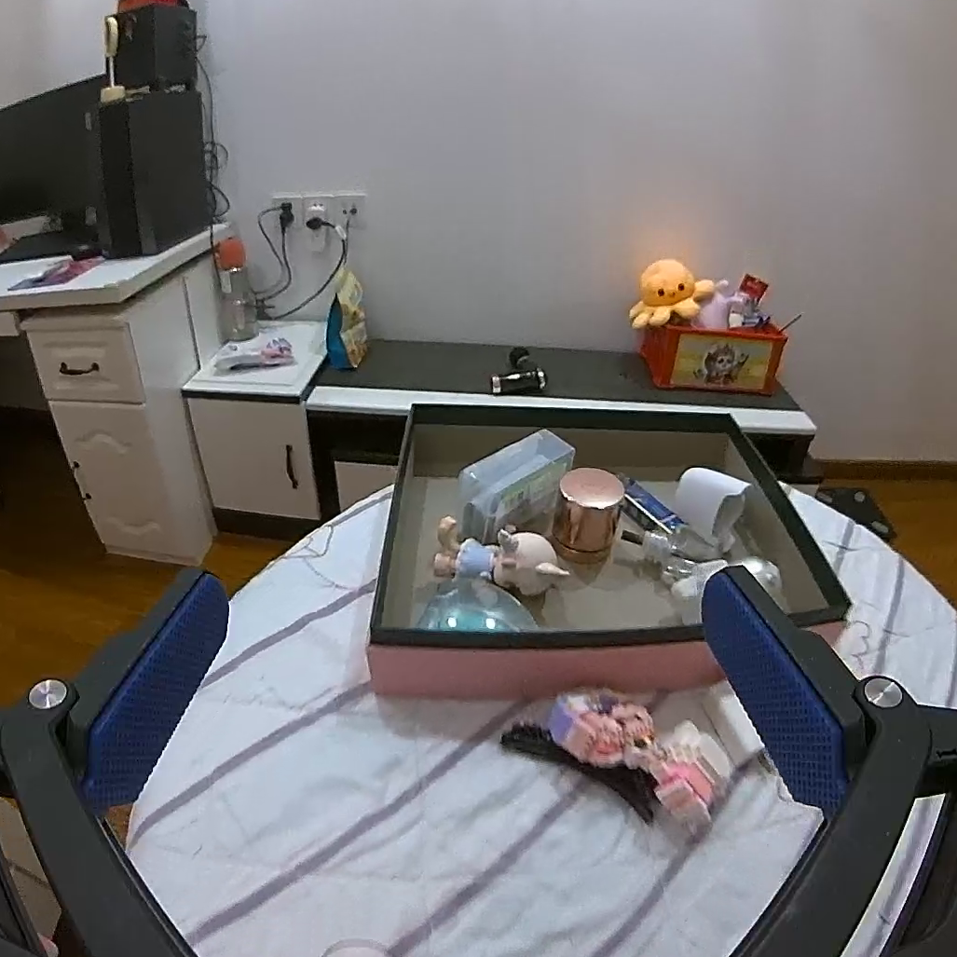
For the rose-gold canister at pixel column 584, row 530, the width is 42 millimeters.
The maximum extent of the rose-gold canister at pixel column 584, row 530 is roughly 65 millimeters.
